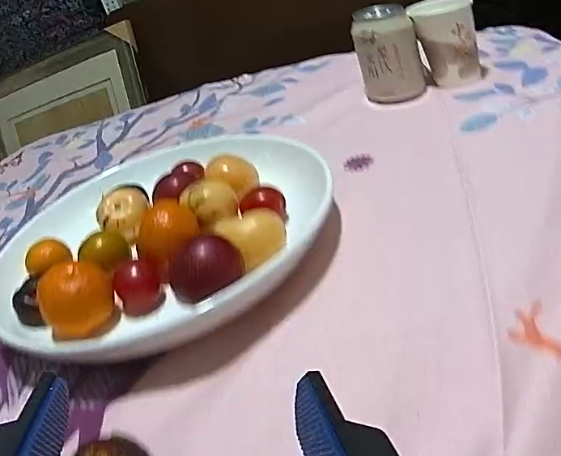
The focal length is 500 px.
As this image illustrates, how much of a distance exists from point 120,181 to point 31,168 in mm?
302

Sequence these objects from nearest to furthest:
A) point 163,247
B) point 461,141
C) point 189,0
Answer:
1. point 163,247
2. point 461,141
3. point 189,0

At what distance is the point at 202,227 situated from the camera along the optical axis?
32.4cm

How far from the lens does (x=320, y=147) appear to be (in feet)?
1.448

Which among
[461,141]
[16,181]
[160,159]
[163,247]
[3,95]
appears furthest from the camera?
[3,95]

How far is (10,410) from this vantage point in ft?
0.818

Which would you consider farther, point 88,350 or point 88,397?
point 88,397

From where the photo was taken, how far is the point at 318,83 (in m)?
0.585

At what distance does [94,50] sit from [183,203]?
4.141 ft

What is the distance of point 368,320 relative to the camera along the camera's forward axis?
246mm

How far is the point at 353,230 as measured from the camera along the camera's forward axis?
0.317 metres

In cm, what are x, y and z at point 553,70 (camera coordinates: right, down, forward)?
(28.6, -16.0, 43.9)

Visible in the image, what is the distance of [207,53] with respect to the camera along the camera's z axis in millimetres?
1362

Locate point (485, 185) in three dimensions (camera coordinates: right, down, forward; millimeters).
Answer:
(140, -30, 318)

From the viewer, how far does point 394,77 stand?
470mm

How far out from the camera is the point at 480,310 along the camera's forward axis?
0.744ft

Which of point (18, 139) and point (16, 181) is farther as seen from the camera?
point (18, 139)

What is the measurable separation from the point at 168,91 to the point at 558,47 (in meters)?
1.158

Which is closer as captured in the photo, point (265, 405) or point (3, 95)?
point (265, 405)

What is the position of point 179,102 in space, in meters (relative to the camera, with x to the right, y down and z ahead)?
(-0.137, -0.176, 0.672)

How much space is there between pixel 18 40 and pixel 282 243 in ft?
5.457

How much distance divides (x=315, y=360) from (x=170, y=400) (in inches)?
2.92

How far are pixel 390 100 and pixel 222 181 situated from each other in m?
0.234
